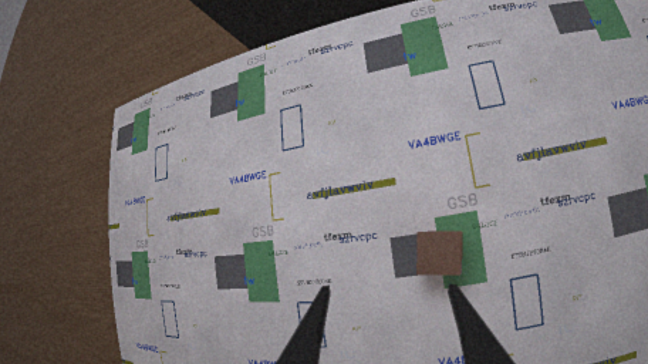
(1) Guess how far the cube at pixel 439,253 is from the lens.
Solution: 22.9 cm
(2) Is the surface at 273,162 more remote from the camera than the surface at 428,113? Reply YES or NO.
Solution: YES
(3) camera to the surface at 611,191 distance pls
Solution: 20.9 cm
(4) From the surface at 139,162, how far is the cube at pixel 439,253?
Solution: 35.5 cm
